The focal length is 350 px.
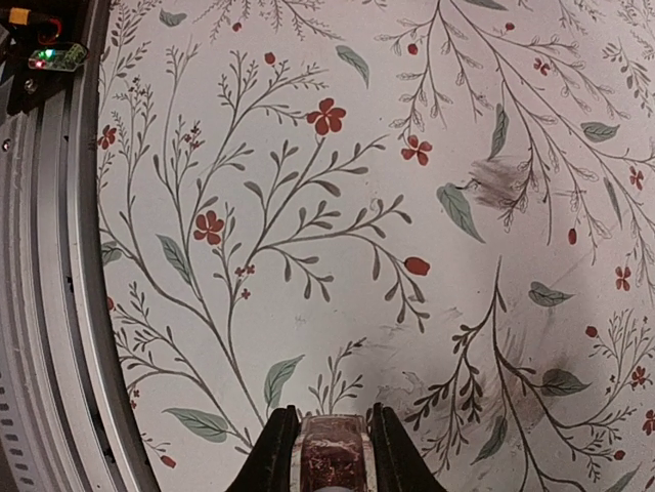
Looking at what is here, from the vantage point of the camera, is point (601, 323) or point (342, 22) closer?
point (601, 323)

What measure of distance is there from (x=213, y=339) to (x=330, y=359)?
0.175ft

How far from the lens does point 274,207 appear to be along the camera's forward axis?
156 mm

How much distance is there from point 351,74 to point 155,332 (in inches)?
6.36

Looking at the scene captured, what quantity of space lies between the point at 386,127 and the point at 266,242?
0.255ft

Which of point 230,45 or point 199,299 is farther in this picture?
point 230,45

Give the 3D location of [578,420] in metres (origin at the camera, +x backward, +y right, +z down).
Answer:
(-0.130, 0.127, 0.090)

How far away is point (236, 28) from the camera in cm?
17.5

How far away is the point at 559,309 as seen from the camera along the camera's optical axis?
0.140 m

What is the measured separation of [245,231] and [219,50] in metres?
0.110

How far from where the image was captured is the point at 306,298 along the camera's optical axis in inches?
5.86

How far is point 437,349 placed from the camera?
0.466 ft

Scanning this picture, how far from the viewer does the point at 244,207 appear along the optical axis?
0.157 meters

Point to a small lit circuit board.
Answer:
(47, 51)

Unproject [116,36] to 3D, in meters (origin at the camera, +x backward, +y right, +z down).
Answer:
(-0.184, -0.149, -0.146)

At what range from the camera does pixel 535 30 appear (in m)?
0.165

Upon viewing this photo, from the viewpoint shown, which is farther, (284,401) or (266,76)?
(266,76)

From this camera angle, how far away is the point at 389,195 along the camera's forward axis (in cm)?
15.4
